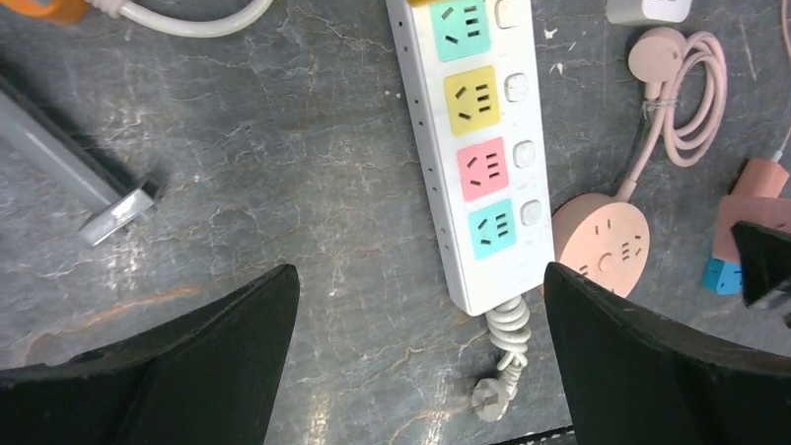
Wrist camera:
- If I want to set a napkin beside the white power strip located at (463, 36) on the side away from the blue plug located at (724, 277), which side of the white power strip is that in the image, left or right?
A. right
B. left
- B
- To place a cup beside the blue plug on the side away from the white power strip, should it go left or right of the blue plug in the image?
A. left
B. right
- B
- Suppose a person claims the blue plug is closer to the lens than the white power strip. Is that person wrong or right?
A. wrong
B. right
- A
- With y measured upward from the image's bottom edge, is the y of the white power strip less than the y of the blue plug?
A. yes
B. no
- B
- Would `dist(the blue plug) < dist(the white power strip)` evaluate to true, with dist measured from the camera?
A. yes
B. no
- B
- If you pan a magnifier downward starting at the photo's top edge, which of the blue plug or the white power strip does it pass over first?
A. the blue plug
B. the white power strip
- B
